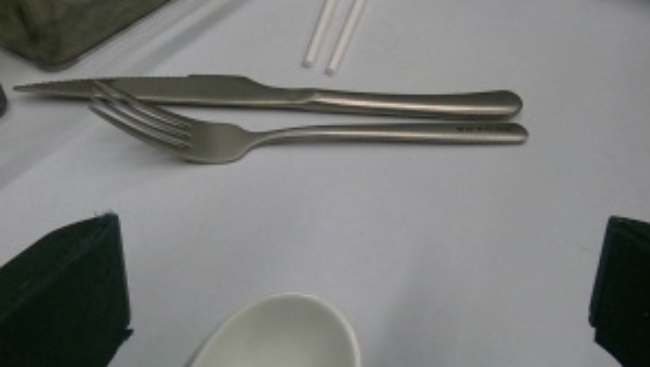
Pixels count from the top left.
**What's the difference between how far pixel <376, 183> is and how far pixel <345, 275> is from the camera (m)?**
Something like 0.032 meters.

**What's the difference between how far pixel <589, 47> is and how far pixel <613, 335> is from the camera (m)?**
Something like 0.224 meters.

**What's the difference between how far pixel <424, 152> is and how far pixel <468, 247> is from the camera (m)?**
Something like 0.033 meters.

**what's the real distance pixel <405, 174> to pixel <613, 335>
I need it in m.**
About 0.130 meters apart.

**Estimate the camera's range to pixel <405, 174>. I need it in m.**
Pixel <405, 174> sits about 0.206 meters away.

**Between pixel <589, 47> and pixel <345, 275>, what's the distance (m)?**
approx 0.241 meters

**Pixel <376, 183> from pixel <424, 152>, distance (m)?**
Straight line: 0.032 meters.

